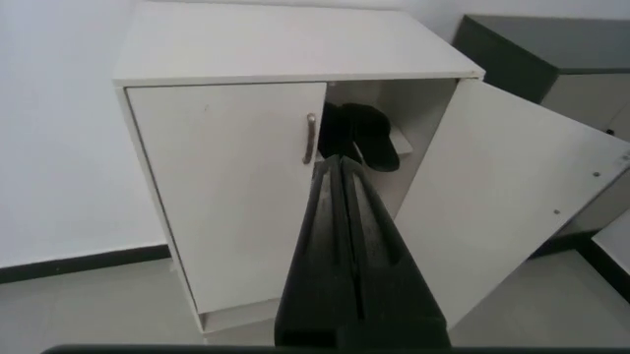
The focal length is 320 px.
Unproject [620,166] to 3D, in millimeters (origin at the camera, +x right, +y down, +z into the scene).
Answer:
(452, -18, 470)

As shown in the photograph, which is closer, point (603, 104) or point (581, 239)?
point (603, 104)

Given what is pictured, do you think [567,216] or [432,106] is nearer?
[567,216]

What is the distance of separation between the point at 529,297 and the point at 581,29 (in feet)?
3.166

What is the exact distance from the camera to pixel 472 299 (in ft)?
2.598

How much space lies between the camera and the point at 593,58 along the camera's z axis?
67.7 cm

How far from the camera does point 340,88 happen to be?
84.8 centimetres

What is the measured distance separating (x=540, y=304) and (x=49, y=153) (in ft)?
5.547

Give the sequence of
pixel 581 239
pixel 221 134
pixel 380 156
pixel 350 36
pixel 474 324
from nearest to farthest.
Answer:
pixel 221 134, pixel 350 36, pixel 380 156, pixel 474 324, pixel 581 239

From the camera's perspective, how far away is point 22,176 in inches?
31.67

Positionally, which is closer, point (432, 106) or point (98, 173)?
point (432, 106)

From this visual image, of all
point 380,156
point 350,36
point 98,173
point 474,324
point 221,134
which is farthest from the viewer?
point 474,324

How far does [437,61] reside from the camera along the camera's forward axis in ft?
1.820

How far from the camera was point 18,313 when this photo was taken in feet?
3.231

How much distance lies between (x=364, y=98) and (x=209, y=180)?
53.2 cm

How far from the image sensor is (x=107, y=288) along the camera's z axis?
106.2cm

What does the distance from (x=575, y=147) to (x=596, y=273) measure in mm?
1276

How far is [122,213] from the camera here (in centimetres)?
97.3

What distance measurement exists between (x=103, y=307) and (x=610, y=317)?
1.858 meters

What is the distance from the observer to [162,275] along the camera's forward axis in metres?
1.115

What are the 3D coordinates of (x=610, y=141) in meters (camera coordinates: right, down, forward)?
(0.433, -0.055, 0.464)

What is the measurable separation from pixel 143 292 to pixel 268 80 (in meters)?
0.954

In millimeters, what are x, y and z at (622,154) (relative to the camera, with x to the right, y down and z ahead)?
(450, -34, 464)
